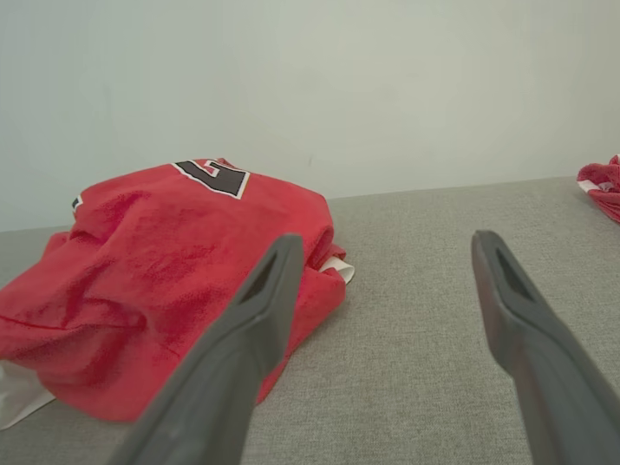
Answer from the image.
Q1. Which has the lower depth value, the point at (404, 283) or the point at (231, 28)?
A1. the point at (404, 283)

Q2. Guess how far the point at (179, 93) is from the lens. Round it. Write numbers in words.
A2. twenty-five inches

Q3. How much distance separates the camera from the point at (414, 457)? Round it. Write numbers in words.
A3. eight inches

Q4. camera to the point at (132, 217) distance pls
Round it. Write numbers in words.
A4. nine inches

Q5. What's the distance from my viewpoint to the point at (384, 198)? Round it. Write numbers in words.
A5. eighteen inches

Q6. distance from camera to the point at (140, 156)? Round it. Write numbers in words.
A6. twenty-eight inches

